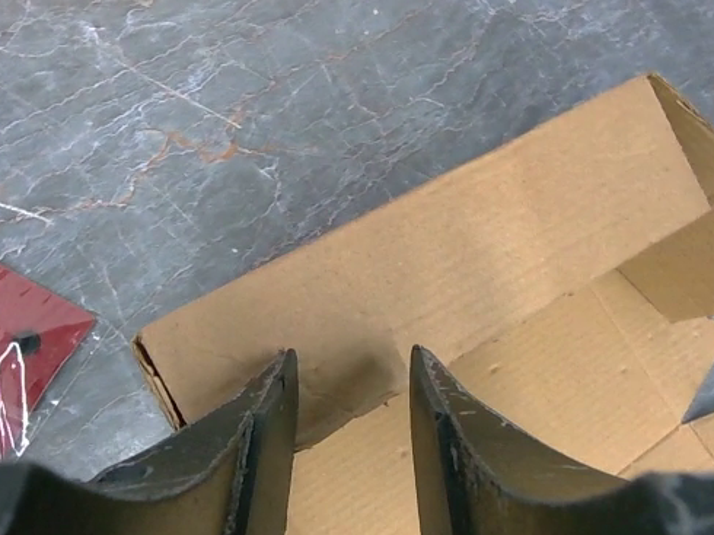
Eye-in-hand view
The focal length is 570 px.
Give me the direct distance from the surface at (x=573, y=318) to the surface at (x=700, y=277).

About 5.4 centimetres.

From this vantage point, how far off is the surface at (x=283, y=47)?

About 27.2 centimetres.

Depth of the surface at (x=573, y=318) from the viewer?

About 25.9 centimetres.

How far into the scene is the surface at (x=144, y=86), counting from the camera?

About 25.7 centimetres.

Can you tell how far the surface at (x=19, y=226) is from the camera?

About 23.4 centimetres.

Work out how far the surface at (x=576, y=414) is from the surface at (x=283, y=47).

About 21.4 centimetres.

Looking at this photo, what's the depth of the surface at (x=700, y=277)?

About 23.5 centimetres.

